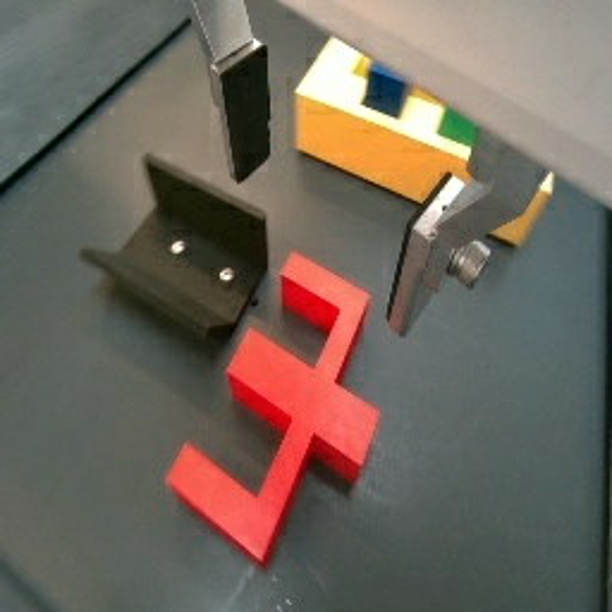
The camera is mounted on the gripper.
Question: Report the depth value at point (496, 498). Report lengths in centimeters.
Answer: The depth of point (496, 498) is 24.8 cm.

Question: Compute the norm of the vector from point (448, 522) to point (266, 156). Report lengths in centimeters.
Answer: Measured point to point, point (448, 522) and point (266, 156) are 20.5 cm apart.

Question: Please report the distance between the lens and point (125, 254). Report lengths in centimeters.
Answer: Point (125, 254) has a depth from the camera of 32.4 cm.

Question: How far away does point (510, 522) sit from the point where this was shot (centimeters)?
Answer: Relative to the camera, point (510, 522) sits at a depth of 24.1 cm.

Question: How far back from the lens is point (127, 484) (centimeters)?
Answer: The distance from the camera to point (127, 484) is 24.7 cm.

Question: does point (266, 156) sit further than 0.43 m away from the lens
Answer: no

